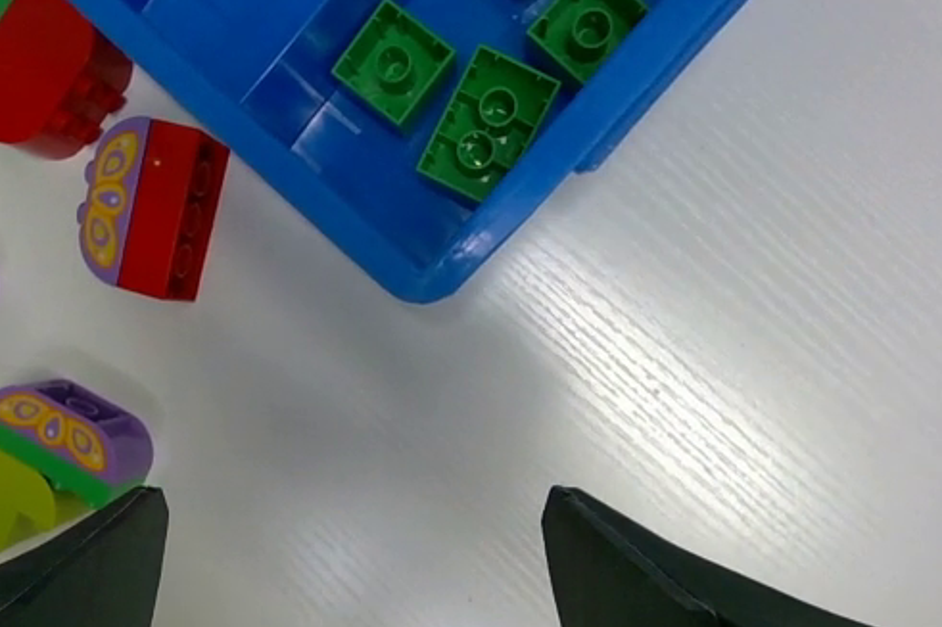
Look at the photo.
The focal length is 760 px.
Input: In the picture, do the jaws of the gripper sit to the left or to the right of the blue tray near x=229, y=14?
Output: right
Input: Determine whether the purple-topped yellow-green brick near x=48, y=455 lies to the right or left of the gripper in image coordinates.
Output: left
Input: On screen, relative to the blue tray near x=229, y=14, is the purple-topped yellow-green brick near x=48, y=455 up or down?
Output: down
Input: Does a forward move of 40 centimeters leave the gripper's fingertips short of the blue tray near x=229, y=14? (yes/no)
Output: no
